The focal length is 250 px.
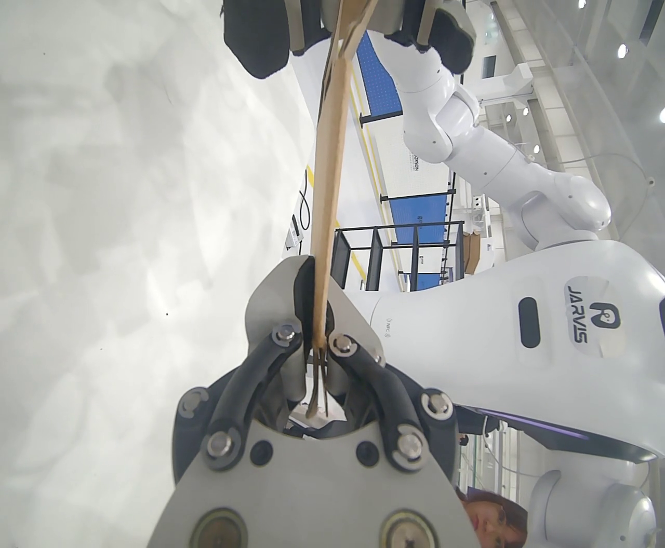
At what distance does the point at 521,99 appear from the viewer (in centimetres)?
438.9

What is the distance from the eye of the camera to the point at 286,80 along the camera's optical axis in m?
0.49

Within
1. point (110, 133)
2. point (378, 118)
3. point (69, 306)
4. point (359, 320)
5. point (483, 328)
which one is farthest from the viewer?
point (378, 118)

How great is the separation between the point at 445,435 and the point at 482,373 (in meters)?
0.36

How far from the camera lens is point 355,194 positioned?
9.577 ft

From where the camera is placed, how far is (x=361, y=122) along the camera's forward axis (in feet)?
10.02

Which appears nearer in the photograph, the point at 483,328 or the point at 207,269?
the point at 207,269

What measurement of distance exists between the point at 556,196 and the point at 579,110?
568.8 centimetres

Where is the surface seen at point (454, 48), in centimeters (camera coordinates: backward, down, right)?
(-13.4, -13.4, 8.0)

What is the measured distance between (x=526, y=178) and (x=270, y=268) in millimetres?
470

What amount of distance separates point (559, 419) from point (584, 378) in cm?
6.0

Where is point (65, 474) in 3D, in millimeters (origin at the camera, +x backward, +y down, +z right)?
(-178, 160, -207)

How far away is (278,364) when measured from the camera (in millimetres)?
83

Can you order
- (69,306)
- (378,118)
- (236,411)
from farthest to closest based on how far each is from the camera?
(378,118) > (69,306) > (236,411)

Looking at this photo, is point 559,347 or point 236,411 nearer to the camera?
point 236,411

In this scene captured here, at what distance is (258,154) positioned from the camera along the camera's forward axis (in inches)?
16.69

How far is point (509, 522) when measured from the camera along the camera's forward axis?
0.62 metres

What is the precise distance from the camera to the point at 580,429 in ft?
0.85

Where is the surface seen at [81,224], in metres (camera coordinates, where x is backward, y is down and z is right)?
(-0.197, -0.045, -0.197)

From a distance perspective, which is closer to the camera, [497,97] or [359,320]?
[359,320]

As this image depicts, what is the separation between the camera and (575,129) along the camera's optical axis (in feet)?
12.29

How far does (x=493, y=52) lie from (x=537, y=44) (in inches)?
29.85

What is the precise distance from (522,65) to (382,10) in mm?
6426
